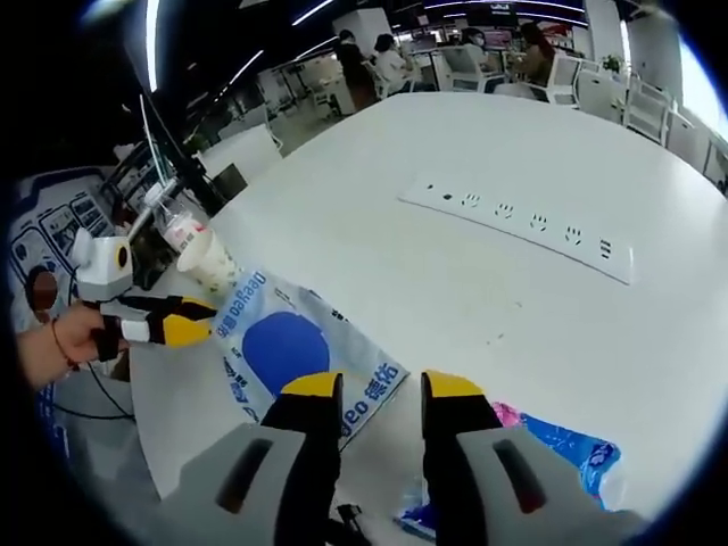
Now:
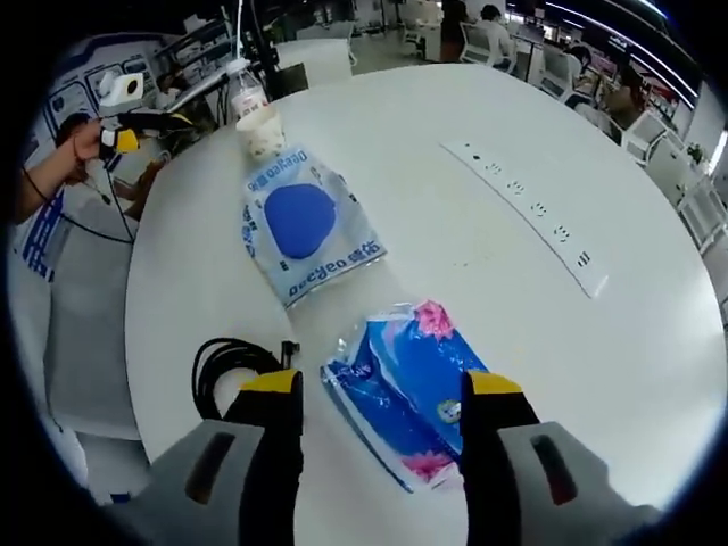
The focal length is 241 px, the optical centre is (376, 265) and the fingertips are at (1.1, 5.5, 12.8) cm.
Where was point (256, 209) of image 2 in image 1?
[236, 360]
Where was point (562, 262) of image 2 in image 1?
[587, 265]
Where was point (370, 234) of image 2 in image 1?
[378, 356]
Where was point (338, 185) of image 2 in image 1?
[313, 303]
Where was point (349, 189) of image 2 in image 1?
[328, 303]
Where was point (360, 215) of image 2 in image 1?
[354, 335]
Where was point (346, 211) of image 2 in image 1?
[336, 333]
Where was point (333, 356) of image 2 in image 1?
[404, 507]
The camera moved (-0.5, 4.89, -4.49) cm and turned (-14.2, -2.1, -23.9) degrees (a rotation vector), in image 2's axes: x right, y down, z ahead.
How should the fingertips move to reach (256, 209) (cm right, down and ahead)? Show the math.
In image 1: (236, 360)
Lens distortion: too large to triangulate
Depth by eye ≈ 26.0 cm
Right of the camera ≈ -14.6 cm
Down from the camera ≈ -6.7 cm
From the fingertips = (right, down, depth) - fingertips = (-14.6, -6.7, 26.0) - (1.1, 5.5, 12.8) = (-15.7, -12.2, 13.2) cm
Between the fingers? no
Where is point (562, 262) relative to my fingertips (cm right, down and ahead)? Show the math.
In image 1: (587, 265)
Lens distortion: too large to triangulate
Depth by eye ≈ 20.4 cm
Right of the camera ≈ 20.2 cm
Down from the camera ≈ -0.4 cm
From the fingertips = (right, down, depth) - fingertips = (20.2, -0.4, 20.4) - (1.1, 5.5, 12.8) = (19.1, -5.9, 7.6) cm
Between the fingers? no
